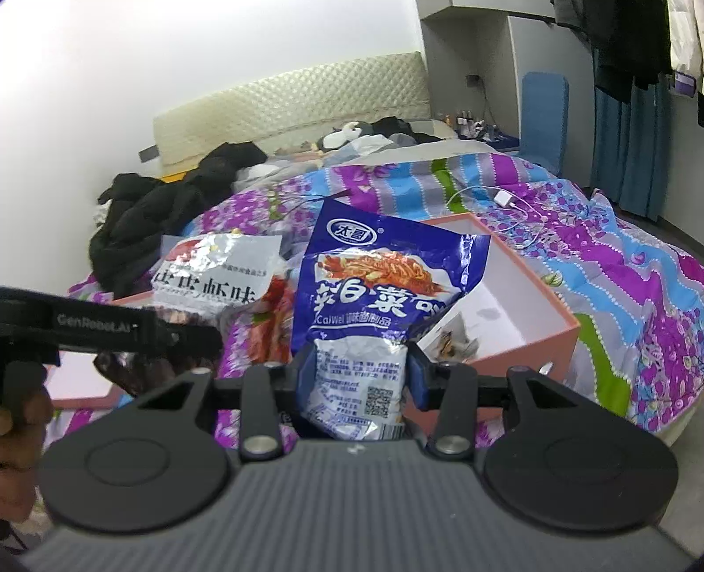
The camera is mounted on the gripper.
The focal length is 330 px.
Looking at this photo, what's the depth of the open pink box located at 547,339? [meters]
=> Looks like 0.284 meters.
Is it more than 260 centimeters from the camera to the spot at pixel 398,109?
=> No
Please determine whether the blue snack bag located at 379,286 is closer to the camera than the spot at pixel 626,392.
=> Yes
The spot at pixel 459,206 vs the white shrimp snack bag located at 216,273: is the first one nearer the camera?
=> No
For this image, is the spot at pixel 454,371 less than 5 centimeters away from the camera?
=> No
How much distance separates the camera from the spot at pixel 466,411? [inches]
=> Close to 2.7 inches.
